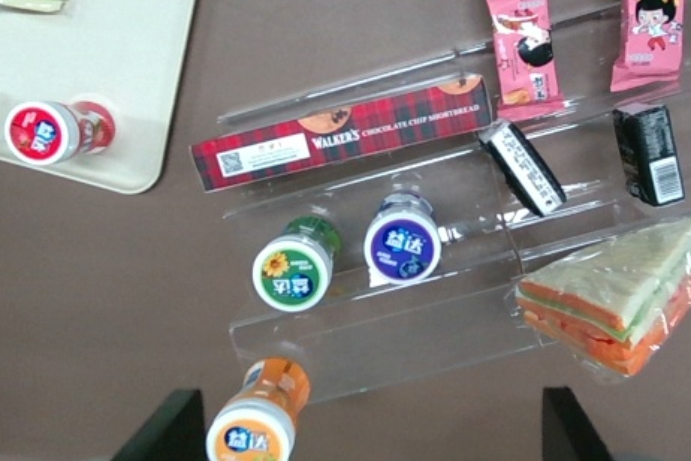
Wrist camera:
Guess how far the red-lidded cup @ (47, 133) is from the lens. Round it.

48 cm from the camera.

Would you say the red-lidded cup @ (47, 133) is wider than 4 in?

No

